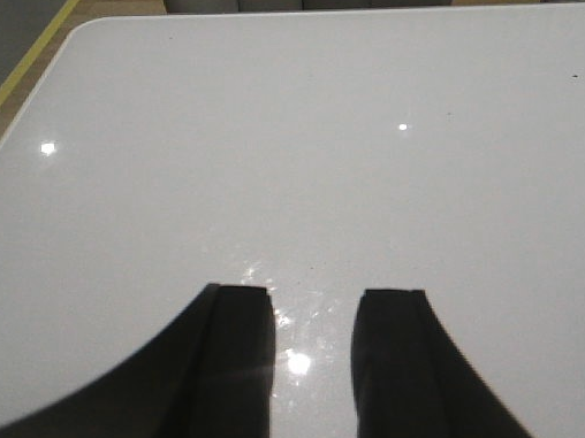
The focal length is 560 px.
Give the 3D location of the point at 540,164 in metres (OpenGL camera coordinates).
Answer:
(0.237, 0.052, -0.531)

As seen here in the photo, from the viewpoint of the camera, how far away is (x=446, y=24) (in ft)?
2.406

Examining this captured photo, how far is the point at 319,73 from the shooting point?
0.671m

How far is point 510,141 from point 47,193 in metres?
0.453

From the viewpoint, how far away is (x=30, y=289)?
46.8 centimetres

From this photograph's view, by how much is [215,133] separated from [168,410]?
540 mm

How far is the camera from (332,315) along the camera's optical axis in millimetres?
428

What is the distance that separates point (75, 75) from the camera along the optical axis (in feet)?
2.280

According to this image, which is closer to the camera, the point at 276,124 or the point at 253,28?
the point at 276,124

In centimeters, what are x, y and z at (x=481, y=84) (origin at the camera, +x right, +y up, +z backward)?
(21.6, 15.4, -63.3)

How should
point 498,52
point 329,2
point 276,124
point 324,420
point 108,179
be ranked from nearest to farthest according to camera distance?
point 324,420 < point 108,179 < point 276,124 < point 498,52 < point 329,2

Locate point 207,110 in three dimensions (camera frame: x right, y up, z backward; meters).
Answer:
(-0.094, 0.121, -0.629)

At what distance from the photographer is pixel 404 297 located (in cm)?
11.3

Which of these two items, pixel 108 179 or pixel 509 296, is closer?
pixel 509 296

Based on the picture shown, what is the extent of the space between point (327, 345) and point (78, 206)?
0.897 feet

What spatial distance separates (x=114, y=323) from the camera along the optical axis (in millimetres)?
438

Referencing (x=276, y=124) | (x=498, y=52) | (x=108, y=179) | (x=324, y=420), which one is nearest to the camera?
(x=324, y=420)

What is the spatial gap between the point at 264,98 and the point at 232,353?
56.9cm

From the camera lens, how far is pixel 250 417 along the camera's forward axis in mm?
79

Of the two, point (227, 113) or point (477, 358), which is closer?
point (477, 358)

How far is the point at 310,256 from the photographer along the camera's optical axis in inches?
18.52

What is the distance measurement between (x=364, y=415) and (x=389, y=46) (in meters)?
0.677

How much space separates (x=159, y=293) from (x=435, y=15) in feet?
1.769
